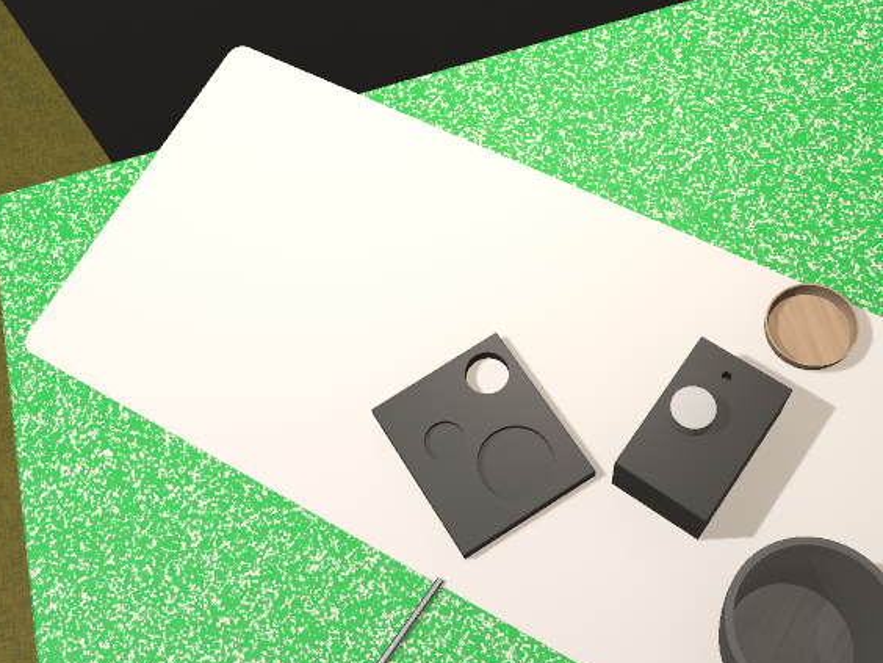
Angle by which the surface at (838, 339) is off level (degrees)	0°
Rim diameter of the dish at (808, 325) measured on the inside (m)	0.048 meters
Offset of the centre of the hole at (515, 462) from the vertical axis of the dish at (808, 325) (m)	0.183 meters
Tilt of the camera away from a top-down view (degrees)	23°
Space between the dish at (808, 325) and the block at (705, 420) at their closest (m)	0.026 meters
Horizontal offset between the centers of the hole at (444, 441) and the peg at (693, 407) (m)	0.132 meters
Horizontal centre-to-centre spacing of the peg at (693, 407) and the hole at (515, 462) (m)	0.094 meters
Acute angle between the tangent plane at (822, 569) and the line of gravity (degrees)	5°
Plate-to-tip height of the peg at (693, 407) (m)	0.013 meters
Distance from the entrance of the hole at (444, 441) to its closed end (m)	0.004 meters
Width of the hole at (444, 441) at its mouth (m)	0.024 meters
